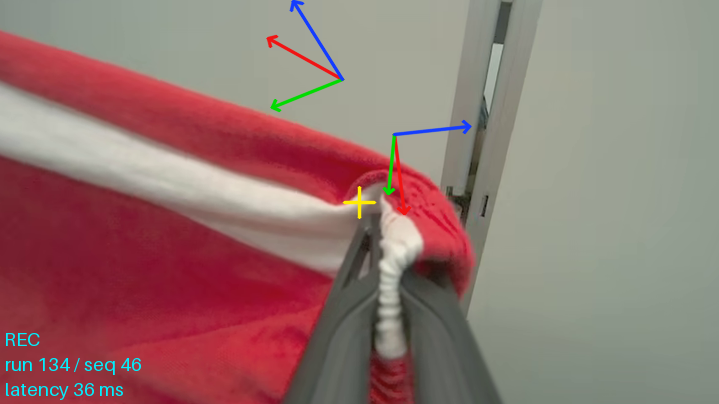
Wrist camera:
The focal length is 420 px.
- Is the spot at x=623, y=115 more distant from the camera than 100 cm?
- no
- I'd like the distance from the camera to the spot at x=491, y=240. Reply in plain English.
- In camera coordinates, the spot at x=491, y=240 has a depth of 58.8 cm.
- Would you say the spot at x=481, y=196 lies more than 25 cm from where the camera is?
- yes
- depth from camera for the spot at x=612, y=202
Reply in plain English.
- From the viewpoint of this photo, the spot at x=612, y=202 is 51.8 cm away.
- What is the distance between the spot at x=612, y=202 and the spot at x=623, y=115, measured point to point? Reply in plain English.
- Straight-line distance, the spot at x=612, y=202 to the spot at x=623, y=115: 11.1 cm.
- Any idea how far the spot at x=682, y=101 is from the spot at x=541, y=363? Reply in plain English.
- The distance of the spot at x=682, y=101 from the spot at x=541, y=363 is about 41.0 cm.
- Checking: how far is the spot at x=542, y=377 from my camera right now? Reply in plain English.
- The z-distance from the camera to the spot at x=542, y=377 is 63.1 cm.
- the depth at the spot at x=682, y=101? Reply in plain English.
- In this image, the depth of the spot at x=682, y=101 is roughly 45.8 cm.
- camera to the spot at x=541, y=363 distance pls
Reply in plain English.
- The depth of the spot at x=541, y=363 is 62.4 cm.
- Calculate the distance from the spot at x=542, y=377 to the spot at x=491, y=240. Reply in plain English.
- The distance from the spot at x=542, y=377 to the spot at x=491, y=240 is 23.6 cm.
